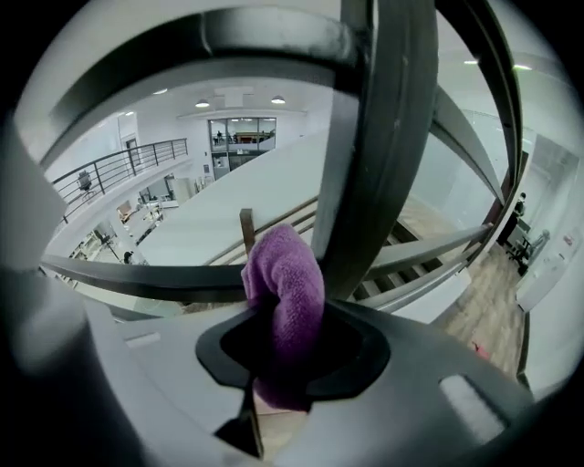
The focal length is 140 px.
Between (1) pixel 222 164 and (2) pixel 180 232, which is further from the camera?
(1) pixel 222 164

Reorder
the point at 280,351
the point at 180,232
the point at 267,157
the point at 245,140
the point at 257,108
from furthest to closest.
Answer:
1. the point at 245,140
2. the point at 257,108
3. the point at 180,232
4. the point at 267,157
5. the point at 280,351

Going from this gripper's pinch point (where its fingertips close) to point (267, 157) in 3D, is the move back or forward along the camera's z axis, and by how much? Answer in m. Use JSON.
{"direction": "forward", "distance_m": 1.220}

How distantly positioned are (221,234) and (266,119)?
21.896ft

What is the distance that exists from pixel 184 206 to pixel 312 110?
5778 millimetres

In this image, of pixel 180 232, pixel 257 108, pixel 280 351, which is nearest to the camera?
pixel 280 351

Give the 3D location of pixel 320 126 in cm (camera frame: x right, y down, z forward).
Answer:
(84.6, -355.6, 406.7)

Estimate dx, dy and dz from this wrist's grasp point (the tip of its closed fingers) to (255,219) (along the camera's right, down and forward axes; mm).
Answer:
(-513, -171, 1573)

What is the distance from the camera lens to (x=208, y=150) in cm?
560.1

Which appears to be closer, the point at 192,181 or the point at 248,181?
the point at 248,181

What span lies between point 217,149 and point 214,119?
4.897ft

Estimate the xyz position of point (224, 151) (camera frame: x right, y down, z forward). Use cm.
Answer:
(-367.7, -396.5, 604.8)

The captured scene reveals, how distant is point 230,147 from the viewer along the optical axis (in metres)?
5.995

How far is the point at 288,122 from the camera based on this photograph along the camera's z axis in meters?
5.691

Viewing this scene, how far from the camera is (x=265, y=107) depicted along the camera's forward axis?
4.819 metres

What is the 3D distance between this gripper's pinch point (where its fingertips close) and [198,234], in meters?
2.063

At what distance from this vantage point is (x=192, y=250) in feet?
5.821

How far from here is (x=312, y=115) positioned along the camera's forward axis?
4590 millimetres

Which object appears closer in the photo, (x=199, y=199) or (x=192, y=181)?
(x=199, y=199)

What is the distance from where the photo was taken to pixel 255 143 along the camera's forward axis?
20.245 feet

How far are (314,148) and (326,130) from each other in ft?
0.772

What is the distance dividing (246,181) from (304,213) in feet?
2.579

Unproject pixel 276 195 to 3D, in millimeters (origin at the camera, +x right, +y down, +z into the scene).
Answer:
(-225, -386, 1559)

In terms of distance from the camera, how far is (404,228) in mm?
1422

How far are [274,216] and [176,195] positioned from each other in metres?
7.745

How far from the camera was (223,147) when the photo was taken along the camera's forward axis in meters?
5.906

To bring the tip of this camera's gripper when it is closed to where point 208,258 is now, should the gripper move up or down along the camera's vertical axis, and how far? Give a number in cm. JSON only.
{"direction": "down", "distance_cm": 41.1}
